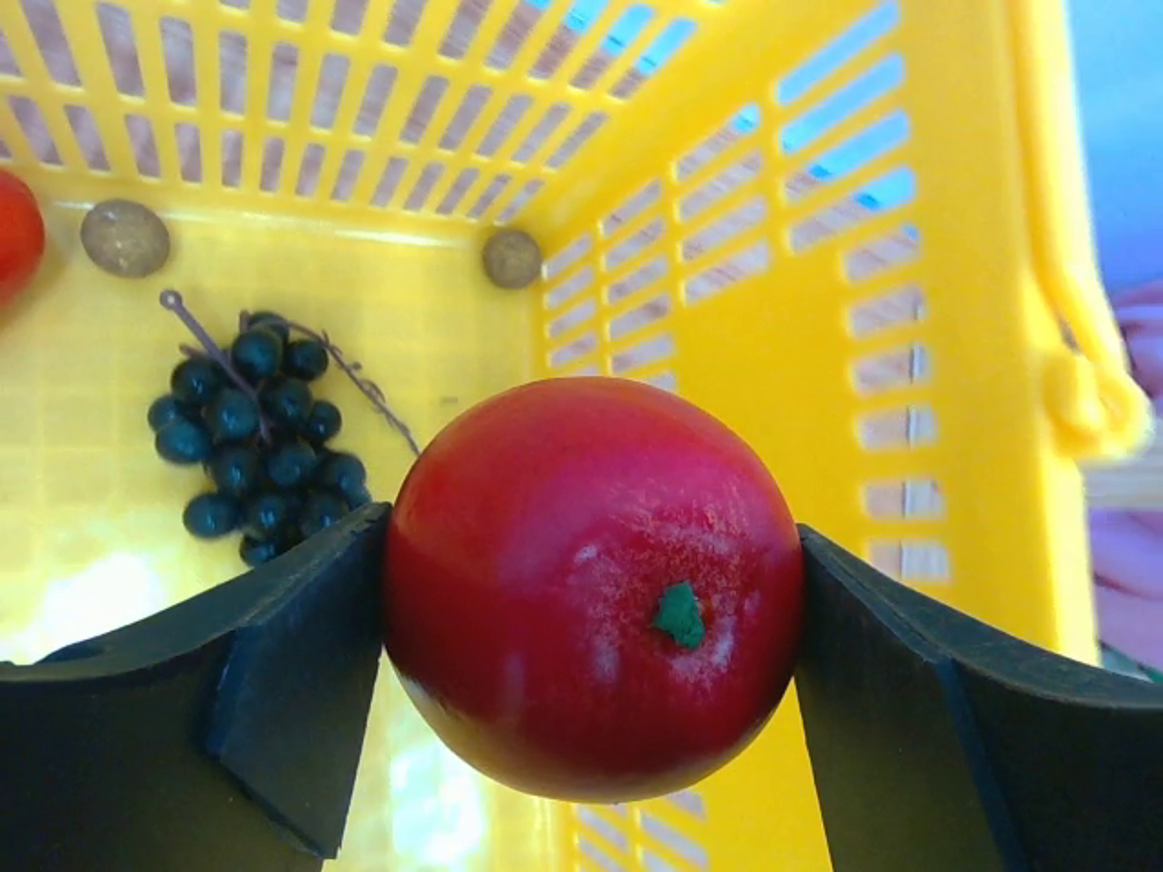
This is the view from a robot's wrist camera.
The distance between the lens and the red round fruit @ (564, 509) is 4.1 inches.
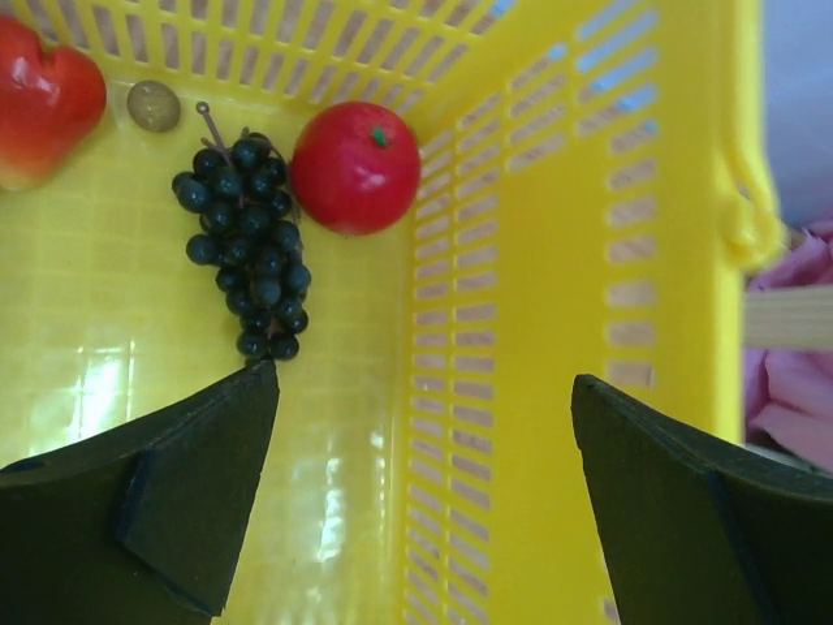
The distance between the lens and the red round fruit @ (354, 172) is 11.4 inches.
